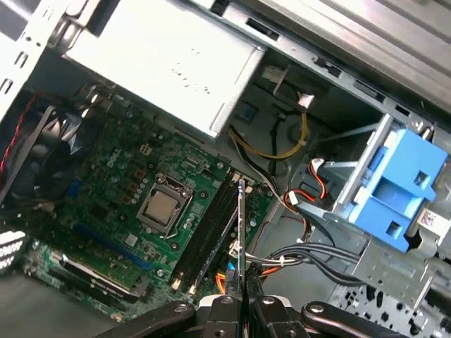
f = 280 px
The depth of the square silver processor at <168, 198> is 13.7in.
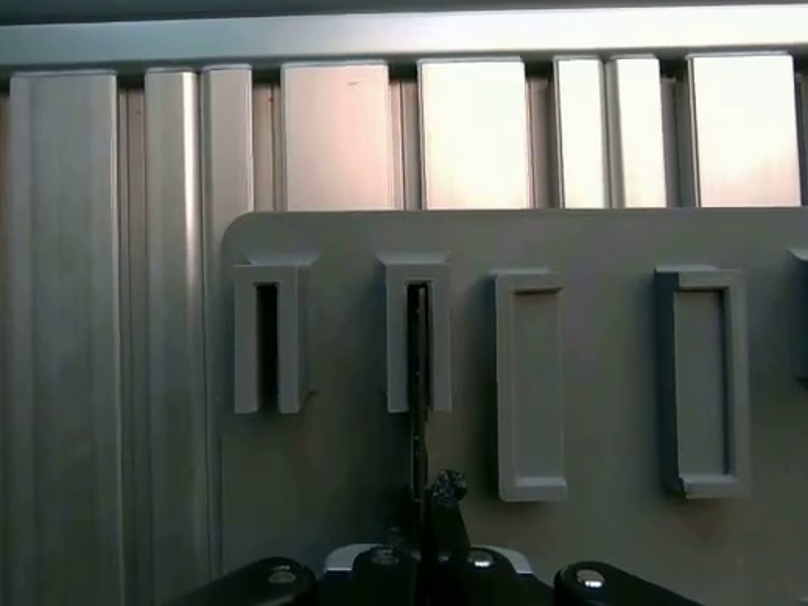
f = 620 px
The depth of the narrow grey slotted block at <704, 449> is 6.3in.
